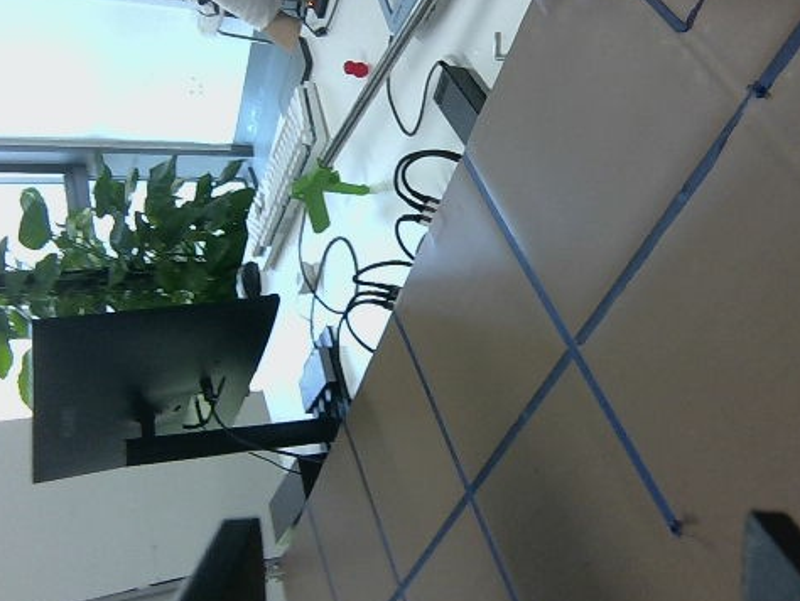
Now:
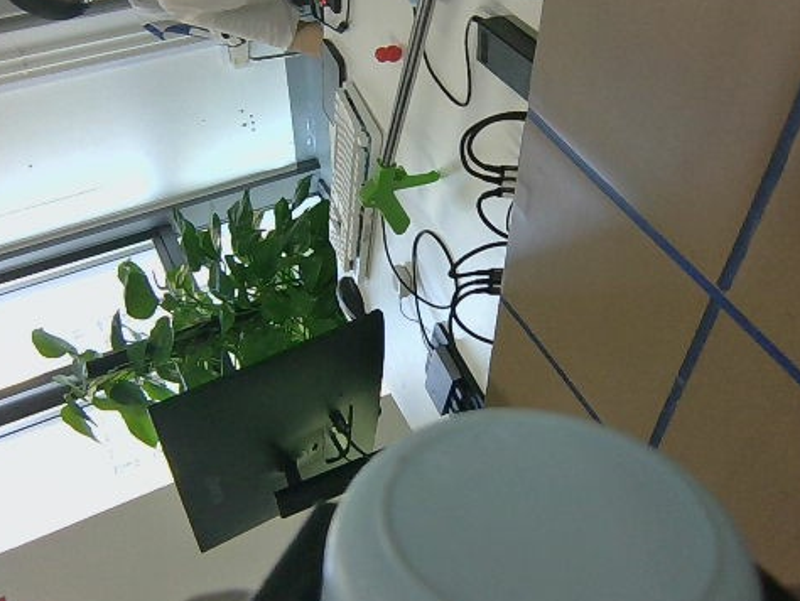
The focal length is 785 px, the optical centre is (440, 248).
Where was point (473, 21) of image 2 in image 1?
[439, 64]
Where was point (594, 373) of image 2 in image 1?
[455, 396]
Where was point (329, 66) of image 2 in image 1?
[297, 63]
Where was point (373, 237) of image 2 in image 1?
[291, 229]
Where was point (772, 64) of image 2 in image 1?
[660, 172]
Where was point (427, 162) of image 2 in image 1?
[361, 175]
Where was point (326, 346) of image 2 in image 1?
[219, 312]
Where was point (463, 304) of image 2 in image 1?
[356, 311]
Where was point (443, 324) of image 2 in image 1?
[331, 328]
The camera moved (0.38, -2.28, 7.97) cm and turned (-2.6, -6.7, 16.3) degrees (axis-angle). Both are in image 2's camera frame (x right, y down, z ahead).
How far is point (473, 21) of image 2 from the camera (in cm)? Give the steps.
Match in image 1: (439, 64)
Lens distortion: small
Corrected for the turn = (439, 64) rotated by (2.6, 6.7, -16.3) degrees = (473, 21)
Parallax in x = 473 - 473 = 0 px, too small to triangulate
Depth by eye: about 85.2 cm
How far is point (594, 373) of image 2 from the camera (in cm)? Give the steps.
Match in image 1: (455, 396)
Lens distortion: small
Corrected for the turn = (455, 396) rotated by (2.6, 6.7, -16.3) degrees = (582, 338)
Parallax in y = 338 - 373 = -35 px
Pixels from centre = 338 - 248 = 90 px
Depth = (focal length * move down - pixels from centre * move ahead) / parallax = (785 * (-2.28) - 90 * 7.97) / (-35) = (-1789.8 - 717.3) / (-35) = -2507.1 / (-35) = 71.6 cm
